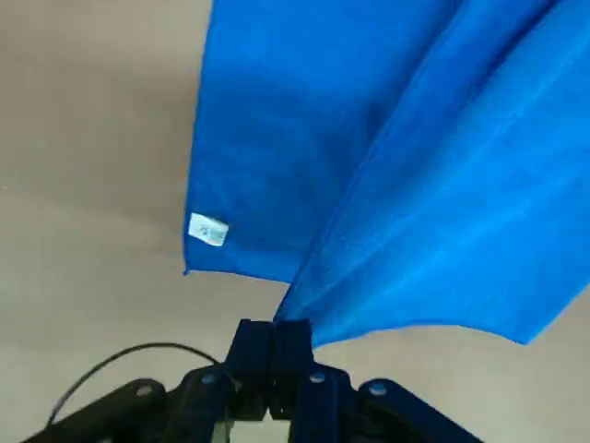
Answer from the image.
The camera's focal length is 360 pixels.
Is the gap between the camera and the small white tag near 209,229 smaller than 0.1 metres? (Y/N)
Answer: N
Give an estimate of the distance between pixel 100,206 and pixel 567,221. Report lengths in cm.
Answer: 41.0 centimetres
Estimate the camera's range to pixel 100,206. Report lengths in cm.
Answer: 31.2 centimetres
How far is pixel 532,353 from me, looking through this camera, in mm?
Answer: 399 millimetres
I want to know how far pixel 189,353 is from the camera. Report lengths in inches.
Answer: 15.7 inches
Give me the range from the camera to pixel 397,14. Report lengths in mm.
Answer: 238 millimetres
